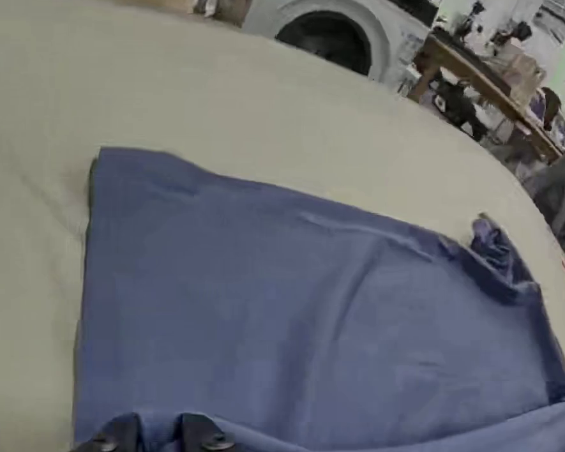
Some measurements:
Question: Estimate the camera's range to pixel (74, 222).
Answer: 196mm

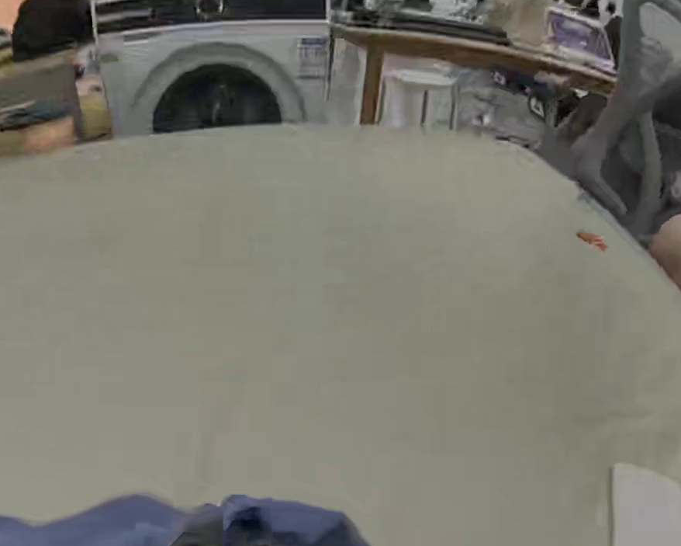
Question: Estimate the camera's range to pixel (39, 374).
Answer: 289mm

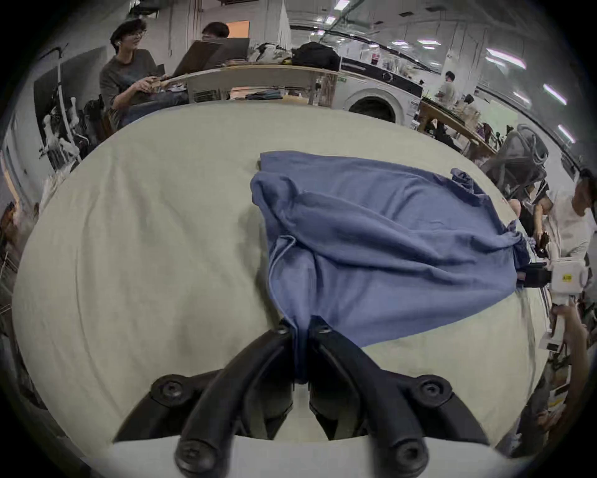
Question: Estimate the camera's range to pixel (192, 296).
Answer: 128mm

